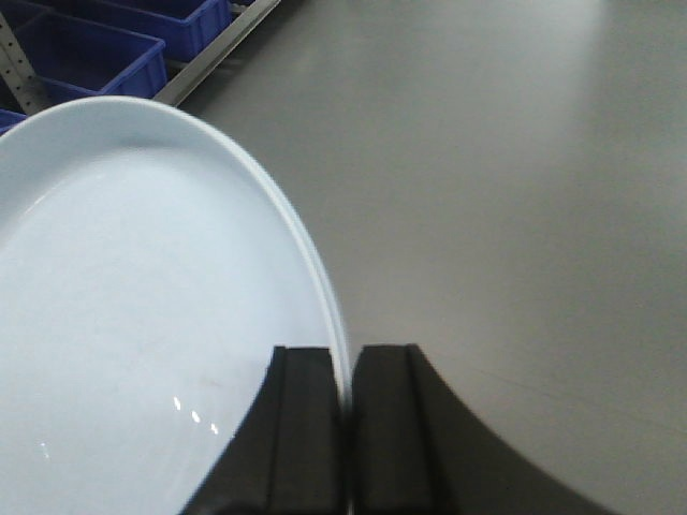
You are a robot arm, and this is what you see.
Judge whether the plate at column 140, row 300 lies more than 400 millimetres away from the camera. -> No
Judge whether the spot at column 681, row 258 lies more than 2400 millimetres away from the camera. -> No
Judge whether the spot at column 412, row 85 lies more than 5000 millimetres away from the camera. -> No
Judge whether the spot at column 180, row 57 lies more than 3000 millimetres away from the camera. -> No
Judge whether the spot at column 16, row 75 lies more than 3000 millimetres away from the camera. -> No
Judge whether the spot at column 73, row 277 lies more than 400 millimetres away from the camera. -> No
